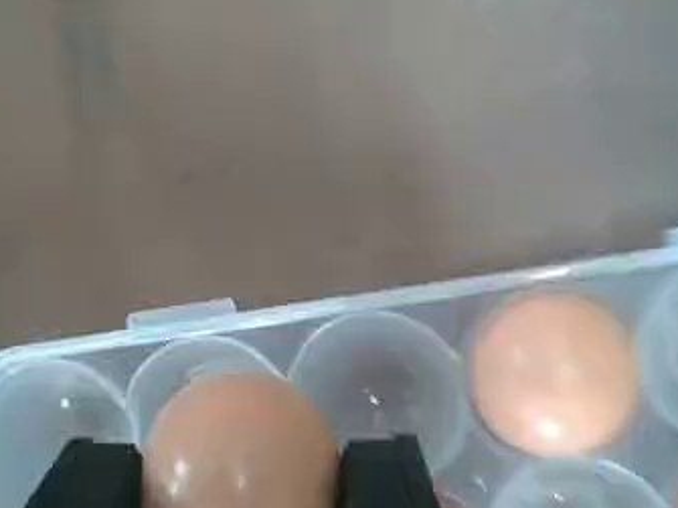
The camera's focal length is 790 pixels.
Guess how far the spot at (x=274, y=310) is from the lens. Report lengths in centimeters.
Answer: Approx. 21 centimeters.
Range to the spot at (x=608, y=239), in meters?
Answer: Approx. 0.23 meters.
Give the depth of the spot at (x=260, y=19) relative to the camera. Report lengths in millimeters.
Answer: Approx. 235 millimeters.
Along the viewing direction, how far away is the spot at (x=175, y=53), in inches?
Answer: Approx. 9 inches.
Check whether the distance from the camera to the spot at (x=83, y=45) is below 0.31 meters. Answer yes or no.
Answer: Yes.
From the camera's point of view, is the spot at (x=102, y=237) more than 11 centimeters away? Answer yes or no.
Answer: Yes.
